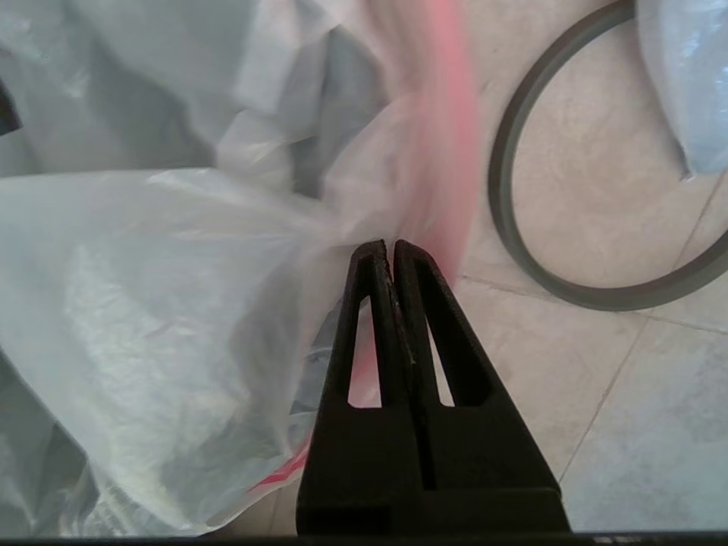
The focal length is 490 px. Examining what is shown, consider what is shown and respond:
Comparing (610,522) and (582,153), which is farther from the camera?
(610,522)

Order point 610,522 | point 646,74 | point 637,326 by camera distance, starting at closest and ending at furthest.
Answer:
1. point 646,74
2. point 637,326
3. point 610,522

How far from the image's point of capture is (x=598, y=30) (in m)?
0.363

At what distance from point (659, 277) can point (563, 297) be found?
9.5cm

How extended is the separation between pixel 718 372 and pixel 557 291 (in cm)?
21.6

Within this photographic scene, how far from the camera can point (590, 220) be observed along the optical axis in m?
0.424

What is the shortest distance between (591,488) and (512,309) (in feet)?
0.855

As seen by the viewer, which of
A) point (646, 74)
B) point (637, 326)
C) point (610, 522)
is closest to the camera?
point (646, 74)

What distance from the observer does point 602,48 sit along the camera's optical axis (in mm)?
371

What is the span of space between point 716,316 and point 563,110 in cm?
26.5

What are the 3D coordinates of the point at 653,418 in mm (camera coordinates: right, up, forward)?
(305, -154, 516)

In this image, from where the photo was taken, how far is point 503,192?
1.322 feet

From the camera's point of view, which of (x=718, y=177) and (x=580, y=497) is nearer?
(x=718, y=177)

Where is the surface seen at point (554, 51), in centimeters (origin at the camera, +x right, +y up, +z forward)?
(14.3, 16.7, 36.6)

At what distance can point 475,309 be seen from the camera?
44.8 cm

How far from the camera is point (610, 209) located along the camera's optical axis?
0.422m

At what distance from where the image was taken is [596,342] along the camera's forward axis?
473 millimetres

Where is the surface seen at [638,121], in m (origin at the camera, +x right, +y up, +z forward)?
(0.221, 0.122, 0.394)

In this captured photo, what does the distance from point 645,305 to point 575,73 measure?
0.722ft

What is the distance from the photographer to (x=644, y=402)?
0.506 m

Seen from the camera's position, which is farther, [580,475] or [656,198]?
[580,475]

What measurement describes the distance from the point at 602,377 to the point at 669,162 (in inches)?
8.39

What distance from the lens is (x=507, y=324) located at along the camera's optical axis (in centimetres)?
45.6
